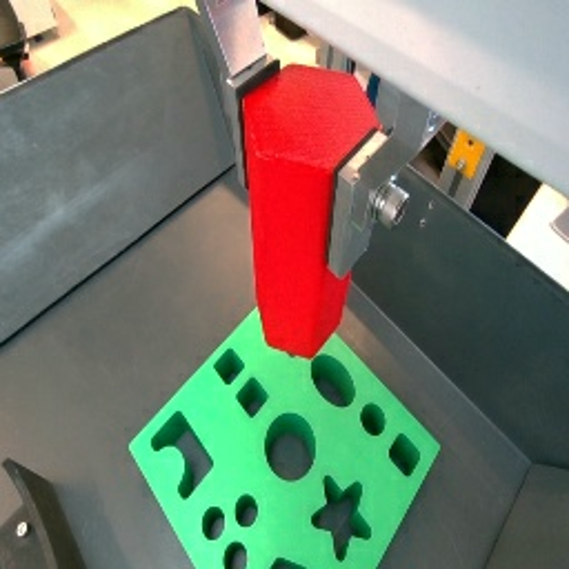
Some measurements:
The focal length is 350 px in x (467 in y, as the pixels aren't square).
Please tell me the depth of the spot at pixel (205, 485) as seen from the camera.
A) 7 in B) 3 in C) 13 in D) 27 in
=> C) 13 in
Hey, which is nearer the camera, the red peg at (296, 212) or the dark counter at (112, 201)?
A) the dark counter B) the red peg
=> B) the red peg
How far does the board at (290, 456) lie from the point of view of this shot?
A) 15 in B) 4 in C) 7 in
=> A) 15 in
